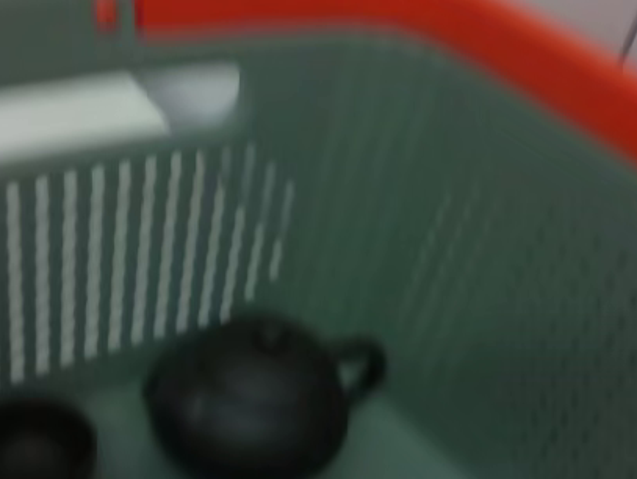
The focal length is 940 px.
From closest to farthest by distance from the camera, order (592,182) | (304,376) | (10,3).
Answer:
1. (10,3)
2. (592,182)
3. (304,376)

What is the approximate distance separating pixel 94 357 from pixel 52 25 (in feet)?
0.468

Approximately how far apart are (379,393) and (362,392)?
0.063ft

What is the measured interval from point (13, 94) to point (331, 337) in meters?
0.189

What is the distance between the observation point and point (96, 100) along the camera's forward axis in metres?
0.563

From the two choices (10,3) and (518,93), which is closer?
(10,3)

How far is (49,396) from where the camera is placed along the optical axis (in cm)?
36.5

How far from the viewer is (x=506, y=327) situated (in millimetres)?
351

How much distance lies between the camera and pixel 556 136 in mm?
315

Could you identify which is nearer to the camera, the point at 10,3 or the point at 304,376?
the point at 10,3

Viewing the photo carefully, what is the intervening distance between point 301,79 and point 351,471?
0.162m

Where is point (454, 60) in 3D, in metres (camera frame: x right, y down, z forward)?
(0.048, -0.063, 0.337)

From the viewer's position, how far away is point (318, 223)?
15.16 inches

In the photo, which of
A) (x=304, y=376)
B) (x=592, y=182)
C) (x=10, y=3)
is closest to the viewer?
(x=10, y=3)

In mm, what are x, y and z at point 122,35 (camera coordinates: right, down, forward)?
(-59, -62, 290)

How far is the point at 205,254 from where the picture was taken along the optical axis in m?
0.366

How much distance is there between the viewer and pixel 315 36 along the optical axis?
330 millimetres

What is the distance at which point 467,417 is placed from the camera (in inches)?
14.93

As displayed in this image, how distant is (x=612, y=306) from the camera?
314 millimetres

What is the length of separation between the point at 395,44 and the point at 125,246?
0.120 meters

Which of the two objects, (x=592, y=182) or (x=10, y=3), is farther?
(x=592, y=182)

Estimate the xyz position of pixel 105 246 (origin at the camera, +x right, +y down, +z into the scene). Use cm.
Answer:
(-7.5, 0.3, 33.5)

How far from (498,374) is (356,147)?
102 mm
